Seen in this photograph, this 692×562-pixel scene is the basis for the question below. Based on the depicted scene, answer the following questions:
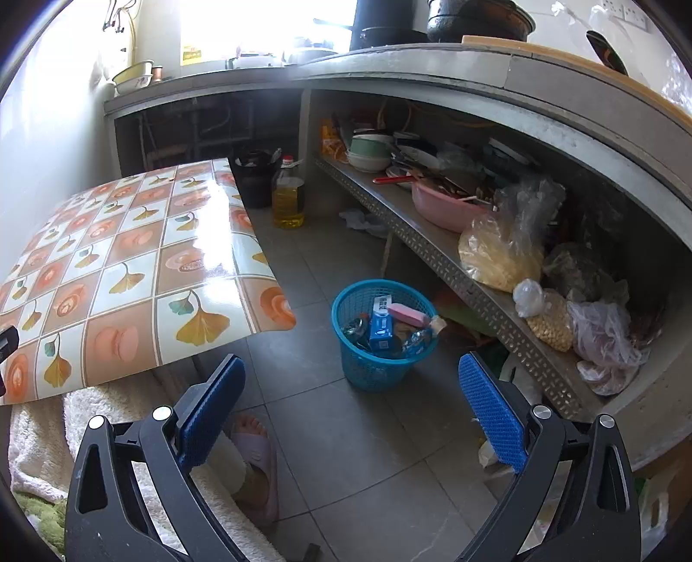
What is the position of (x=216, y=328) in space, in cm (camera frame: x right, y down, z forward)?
(-12.4, 4.0, 21.3)

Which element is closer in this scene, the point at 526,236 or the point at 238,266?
the point at 238,266

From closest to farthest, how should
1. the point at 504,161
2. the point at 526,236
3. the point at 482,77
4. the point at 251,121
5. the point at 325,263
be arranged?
the point at 482,77, the point at 526,236, the point at 504,161, the point at 325,263, the point at 251,121

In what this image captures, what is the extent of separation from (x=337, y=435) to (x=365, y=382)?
0.513 ft

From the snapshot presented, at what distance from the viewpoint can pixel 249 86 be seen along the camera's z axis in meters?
0.961

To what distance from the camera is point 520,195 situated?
48.4 centimetres

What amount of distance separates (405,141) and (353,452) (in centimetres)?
113.7

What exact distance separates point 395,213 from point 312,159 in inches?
26.55

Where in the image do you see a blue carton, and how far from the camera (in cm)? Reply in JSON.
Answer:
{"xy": [381, 329], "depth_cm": 55.5}

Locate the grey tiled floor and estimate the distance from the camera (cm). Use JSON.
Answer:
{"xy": [368, 454], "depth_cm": 55.3}

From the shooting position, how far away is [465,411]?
65.2 centimetres

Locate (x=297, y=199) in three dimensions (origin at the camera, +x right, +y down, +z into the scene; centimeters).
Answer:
(-27.3, -40.6, 121.4)

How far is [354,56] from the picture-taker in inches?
19.37

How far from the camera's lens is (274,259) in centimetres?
108.5

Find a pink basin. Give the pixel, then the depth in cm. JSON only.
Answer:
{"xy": [446, 210], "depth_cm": 59.0}

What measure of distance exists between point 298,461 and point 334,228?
3.500 feet

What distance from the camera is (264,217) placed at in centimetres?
134.1

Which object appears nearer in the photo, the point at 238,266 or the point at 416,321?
the point at 238,266

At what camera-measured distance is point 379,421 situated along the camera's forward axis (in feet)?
2.048

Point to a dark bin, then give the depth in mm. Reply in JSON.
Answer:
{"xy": [255, 180], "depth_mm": 1275}

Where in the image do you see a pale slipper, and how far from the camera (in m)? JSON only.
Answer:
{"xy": [255, 450], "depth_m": 0.477}

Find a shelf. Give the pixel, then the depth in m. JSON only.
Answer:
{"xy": [465, 281], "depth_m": 0.516}

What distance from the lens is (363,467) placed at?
20.69 inches
